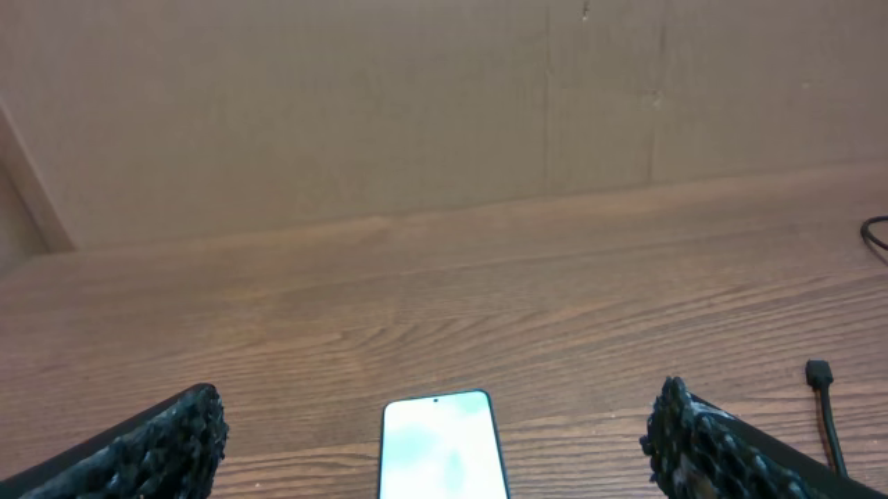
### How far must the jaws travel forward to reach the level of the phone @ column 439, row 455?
4.9 in

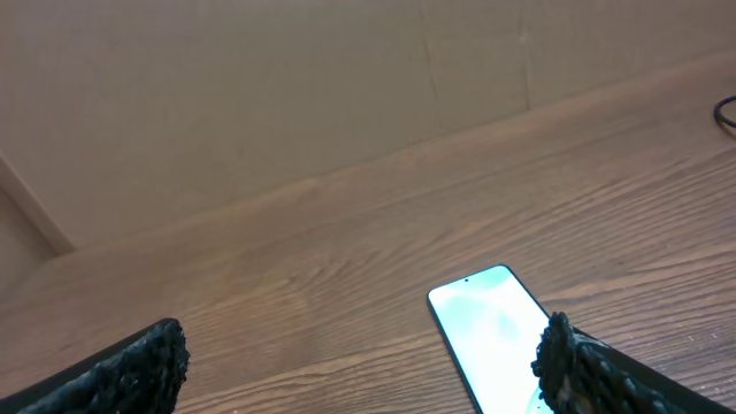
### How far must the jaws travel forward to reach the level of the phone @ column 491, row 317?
5.8 in

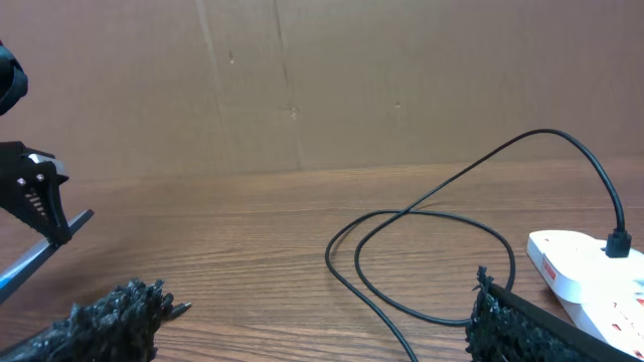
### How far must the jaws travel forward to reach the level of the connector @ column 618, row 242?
5.7 in

